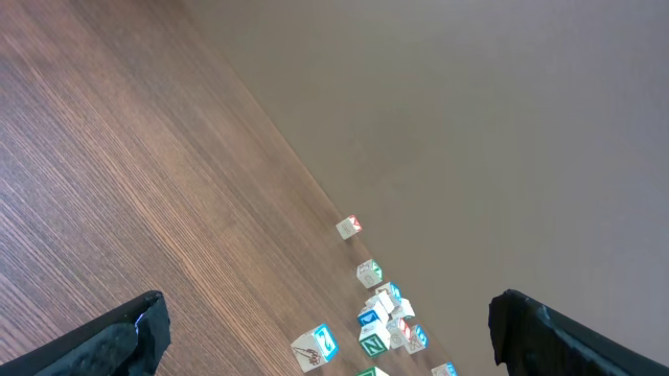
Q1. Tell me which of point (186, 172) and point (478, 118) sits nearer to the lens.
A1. Point (186, 172).

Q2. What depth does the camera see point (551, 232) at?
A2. 57.7 cm.

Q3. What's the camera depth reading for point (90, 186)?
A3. 25.4 cm.

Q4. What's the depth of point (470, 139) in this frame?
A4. 56.7 cm.

